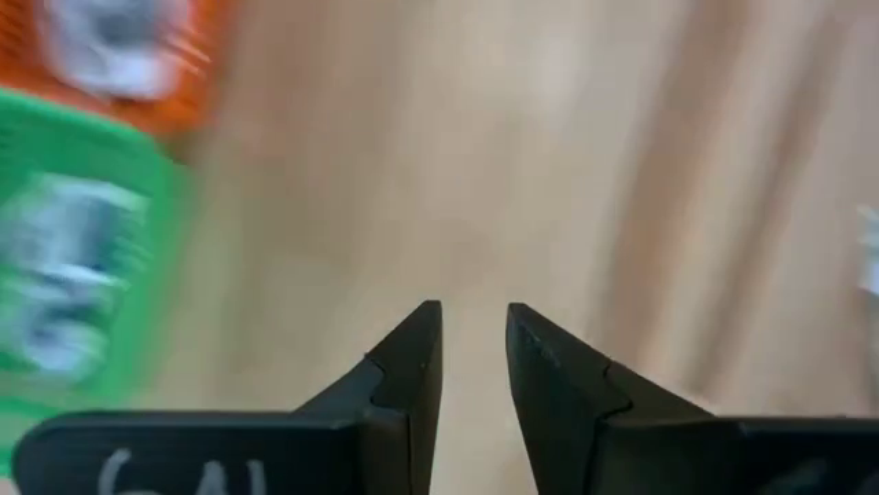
Q: how much do we translate the arm in the plane normal to the approach direction to target the green basket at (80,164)
A: left: 18.9cm, up: 2.2cm
Q: How far in the gripper's pointing direction does the green basket lie beyond the fingertips?
A: 12.2cm
